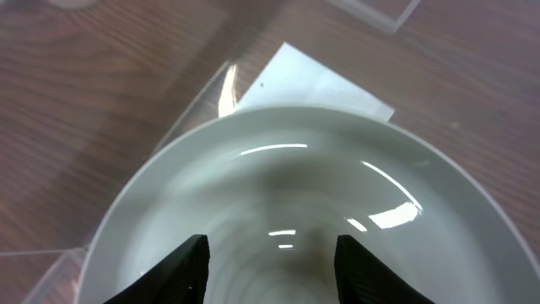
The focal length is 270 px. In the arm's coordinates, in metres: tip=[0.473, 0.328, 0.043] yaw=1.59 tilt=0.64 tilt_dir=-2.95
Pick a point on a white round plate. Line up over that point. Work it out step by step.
White round plate: at (283, 177)
Going straight down, the gripper lands at: (279, 237)
Gap right in the image ≈ 0.003 m
Gap up in the image ≈ 0.031 m
Image right, in the arm's axes = (cos(yaw), sin(yaw)) = (cos(1.59), sin(1.59)) = (-0.019, 1.000)
Image up, in the arm's axes = (-sin(yaw), cos(yaw)) = (-1.000, -0.019)
Move = gap right · image right + gap up · image up = 0.003 · (-0.019, 1.000) + 0.031 · (-1.000, -0.019) = (-0.031, 0.002) m
Goal = tip + move = (0.473, 0.328) + (-0.031, 0.002) = (0.442, 0.330) m
Distance to move = √((-0.031)² + 0.002²) = 0.031 m
Lined up before the move (within 0.02 m)? 0.031 ≥ 0.02, so no
